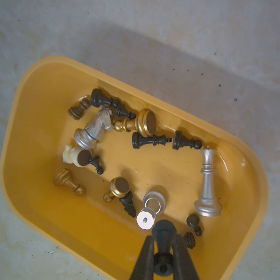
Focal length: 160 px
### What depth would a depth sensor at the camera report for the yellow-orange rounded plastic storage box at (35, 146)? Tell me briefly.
Roughly 0.205 m from the viewpoint.

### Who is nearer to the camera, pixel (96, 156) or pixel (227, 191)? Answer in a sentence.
It's pixel (227, 191).

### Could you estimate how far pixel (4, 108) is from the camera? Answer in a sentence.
The depth is 0.282 m.

